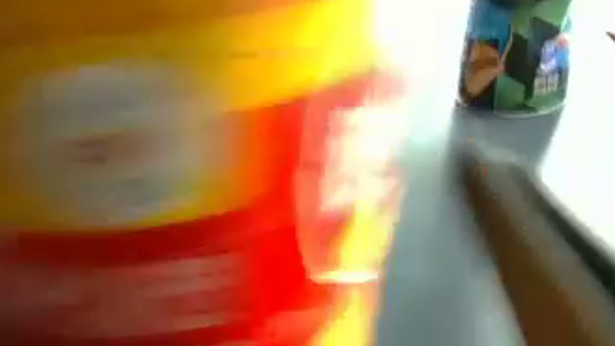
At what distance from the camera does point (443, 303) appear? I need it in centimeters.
28.9 centimeters
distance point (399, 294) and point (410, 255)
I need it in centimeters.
3.0 centimeters
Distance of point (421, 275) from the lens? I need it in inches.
12.1 inches
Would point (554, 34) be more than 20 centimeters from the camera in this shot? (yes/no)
yes
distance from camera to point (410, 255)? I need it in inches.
12.7 inches
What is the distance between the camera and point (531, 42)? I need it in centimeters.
36.5 centimeters
